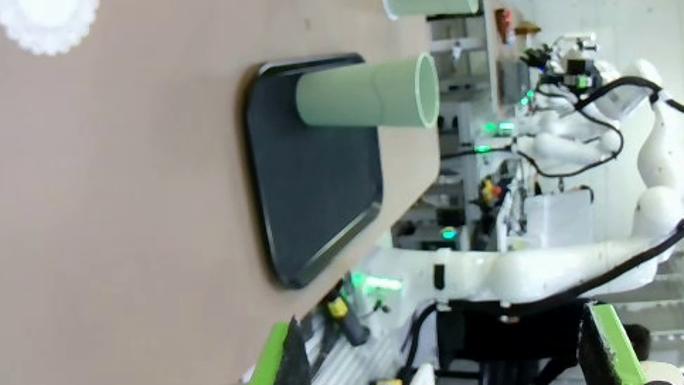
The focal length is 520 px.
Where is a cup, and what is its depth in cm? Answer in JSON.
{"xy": [388, 92], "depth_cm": 57.1}
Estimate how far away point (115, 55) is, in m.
0.36
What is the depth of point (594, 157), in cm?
242.2
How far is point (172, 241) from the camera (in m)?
0.41
